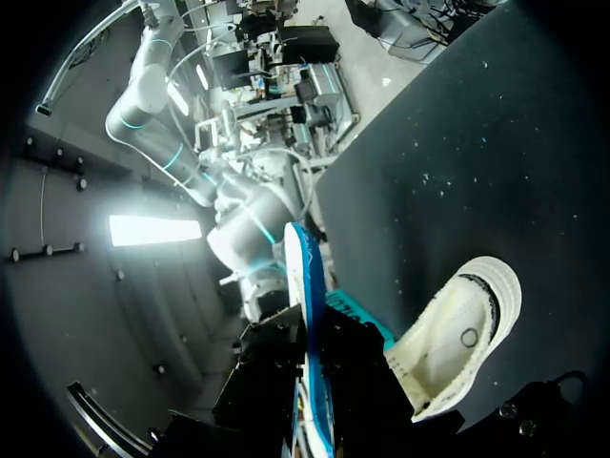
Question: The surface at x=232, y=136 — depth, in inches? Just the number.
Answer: 60.9

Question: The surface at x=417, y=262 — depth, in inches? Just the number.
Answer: 9.4

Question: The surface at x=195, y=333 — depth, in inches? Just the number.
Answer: 127.6

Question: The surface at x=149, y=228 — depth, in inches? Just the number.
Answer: 67.3

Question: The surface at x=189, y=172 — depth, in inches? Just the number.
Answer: 21.2

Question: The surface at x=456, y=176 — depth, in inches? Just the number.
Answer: 5.7

